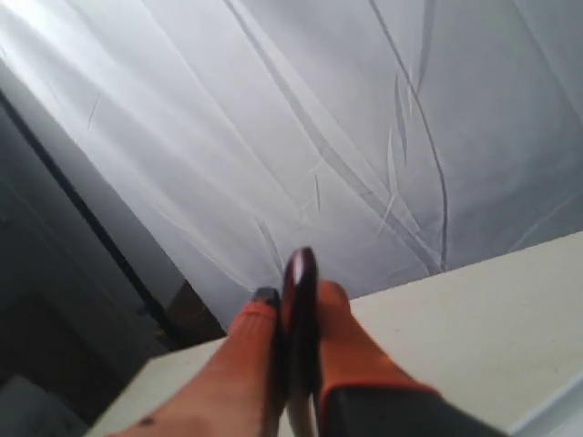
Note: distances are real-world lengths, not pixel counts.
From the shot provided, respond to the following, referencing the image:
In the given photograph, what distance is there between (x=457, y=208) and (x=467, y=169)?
0.063 m

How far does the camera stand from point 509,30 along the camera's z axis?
0.513 meters

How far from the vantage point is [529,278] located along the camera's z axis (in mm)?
458

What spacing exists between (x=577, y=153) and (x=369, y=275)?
350mm

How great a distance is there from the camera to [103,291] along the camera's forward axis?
1.444 metres

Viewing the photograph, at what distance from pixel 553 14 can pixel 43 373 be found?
5.171 ft

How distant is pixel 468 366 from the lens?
1.332 ft

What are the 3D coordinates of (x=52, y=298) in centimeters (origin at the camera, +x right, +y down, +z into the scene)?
(-80.8, 33.5, 154.0)

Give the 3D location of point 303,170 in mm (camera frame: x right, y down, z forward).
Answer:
(21, -46, 707)

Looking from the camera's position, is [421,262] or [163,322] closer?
[421,262]

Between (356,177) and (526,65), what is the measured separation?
263 millimetres

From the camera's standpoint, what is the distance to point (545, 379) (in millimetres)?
352

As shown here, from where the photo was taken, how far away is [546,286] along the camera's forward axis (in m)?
0.435

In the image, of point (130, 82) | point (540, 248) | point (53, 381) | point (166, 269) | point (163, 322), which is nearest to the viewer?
point (540, 248)

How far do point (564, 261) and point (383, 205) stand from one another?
0.276 metres

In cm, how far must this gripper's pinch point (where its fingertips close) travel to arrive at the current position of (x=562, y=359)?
33.3

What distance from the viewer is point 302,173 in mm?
710

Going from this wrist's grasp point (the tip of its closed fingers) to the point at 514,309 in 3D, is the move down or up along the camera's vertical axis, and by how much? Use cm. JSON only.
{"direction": "down", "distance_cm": 7.2}

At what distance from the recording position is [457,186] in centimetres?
62.8

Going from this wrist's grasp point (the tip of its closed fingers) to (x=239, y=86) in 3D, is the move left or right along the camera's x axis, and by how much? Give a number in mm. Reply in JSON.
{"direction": "left", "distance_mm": 78}

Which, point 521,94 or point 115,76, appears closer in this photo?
point 521,94

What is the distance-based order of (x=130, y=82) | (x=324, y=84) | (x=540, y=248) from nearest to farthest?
(x=540, y=248), (x=324, y=84), (x=130, y=82)

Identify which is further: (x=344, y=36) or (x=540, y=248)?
(x=344, y=36)

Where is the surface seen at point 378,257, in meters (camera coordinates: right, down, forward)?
(0.144, 0.094, 0.733)

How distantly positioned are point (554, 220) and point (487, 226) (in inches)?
3.19

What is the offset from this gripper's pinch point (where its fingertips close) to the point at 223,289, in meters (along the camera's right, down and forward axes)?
(-0.130, 0.139, 0.748)

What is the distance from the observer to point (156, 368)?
81.6 cm
